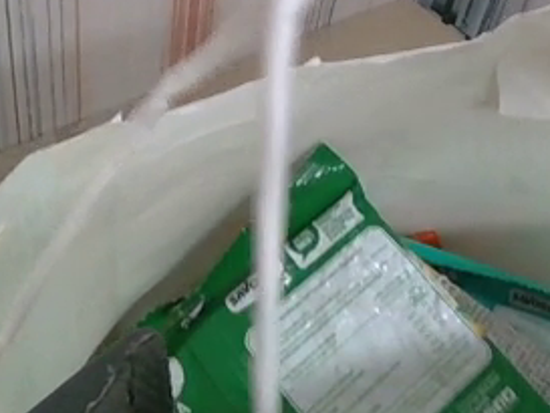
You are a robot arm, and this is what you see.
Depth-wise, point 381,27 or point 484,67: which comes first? point 484,67
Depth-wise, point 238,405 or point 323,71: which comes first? point 323,71
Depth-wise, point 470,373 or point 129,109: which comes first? point 470,373
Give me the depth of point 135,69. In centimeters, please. roughly 54.1 centimeters
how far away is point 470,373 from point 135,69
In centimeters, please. roughly 35.9 centimeters
